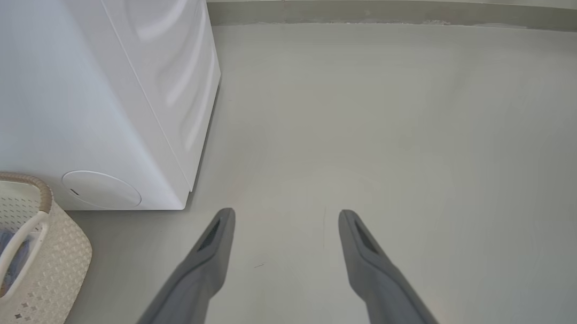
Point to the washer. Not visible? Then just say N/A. x=44, y=89
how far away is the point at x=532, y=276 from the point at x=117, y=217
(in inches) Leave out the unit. 22.9
